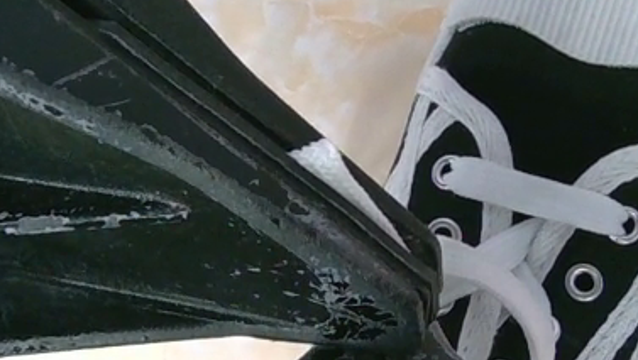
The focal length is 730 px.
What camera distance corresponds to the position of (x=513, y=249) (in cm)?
16.7

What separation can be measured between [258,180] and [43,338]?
0.160ft

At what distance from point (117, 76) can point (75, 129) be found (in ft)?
0.038

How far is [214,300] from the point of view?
0.112 meters

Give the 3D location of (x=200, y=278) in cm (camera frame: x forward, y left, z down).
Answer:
(10.9, 1.7, 1.4)

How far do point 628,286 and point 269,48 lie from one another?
154 millimetres

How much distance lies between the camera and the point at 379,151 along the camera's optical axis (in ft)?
0.784

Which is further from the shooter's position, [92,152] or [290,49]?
[290,49]

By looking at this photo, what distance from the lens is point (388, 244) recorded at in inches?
4.01

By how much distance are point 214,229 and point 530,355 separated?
3.68 inches

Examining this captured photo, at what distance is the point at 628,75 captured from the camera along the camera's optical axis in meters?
0.163

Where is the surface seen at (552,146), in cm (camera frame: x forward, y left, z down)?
(16.8, -5.5, -0.8)

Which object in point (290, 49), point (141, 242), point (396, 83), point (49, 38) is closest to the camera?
point (49, 38)

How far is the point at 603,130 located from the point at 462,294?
0.164 feet

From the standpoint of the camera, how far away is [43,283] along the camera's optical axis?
121 mm

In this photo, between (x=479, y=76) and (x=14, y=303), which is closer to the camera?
(x=14, y=303)

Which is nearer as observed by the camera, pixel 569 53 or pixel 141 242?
pixel 141 242

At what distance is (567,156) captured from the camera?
0.546ft

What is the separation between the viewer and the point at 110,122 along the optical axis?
8.8 centimetres

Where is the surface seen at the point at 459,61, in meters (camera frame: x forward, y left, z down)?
(0.183, -0.036, -0.030)

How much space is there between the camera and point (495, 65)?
6.98 inches

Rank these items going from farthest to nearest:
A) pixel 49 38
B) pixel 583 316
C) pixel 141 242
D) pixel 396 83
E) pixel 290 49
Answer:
pixel 290 49 > pixel 396 83 > pixel 583 316 > pixel 141 242 > pixel 49 38
